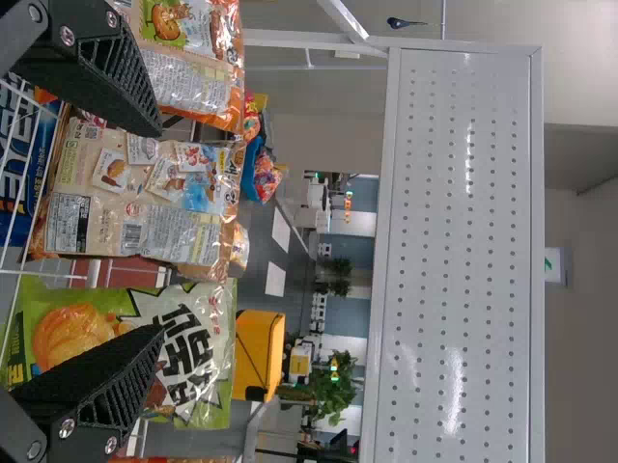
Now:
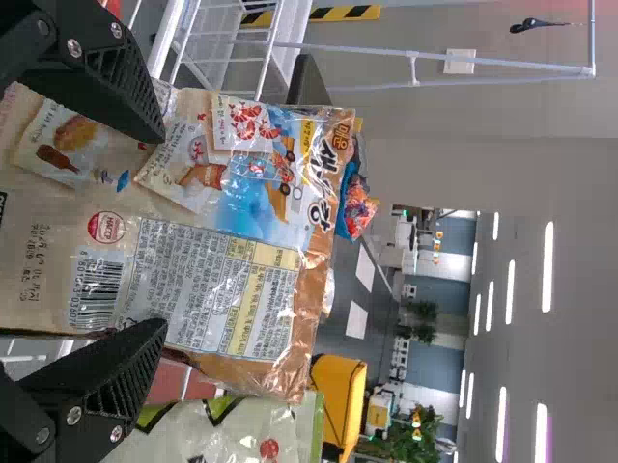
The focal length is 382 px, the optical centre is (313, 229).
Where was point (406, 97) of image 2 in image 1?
[305, 79]
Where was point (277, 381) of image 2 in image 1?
[214, 274]
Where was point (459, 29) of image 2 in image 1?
hidden
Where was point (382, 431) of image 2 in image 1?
[304, 377]
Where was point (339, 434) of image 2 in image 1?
[263, 377]
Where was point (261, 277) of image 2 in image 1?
[204, 228]
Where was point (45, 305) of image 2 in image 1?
[110, 244]
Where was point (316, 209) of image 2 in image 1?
[228, 195]
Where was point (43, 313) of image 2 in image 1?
[109, 248]
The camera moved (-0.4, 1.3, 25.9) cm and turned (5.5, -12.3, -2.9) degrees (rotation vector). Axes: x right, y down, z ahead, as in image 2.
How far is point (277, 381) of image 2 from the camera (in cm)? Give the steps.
Same point in image 1: (214, 274)
Lens distortion: small
Corrected for the turn = (214, 274) rotated by (-5.5, 12.3, 2.9) degrees = (294, 307)
Disparity in y = 307 − 381 = -74 px
Pixels from centre = 307 − 229 = 78 px
Depth = (focal length × move down − pixels from centre × move ahead) / disparity = (382 × 1.3 − 78 × 25.9) / (-74) = (496.6 − 2020.2) / (-74) = -1523.6 / (-74) = 20.6 cm
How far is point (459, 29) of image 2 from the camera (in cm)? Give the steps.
Same point in image 1: hidden, so can't triangulate
Depth by eye ≈ 162.4 cm
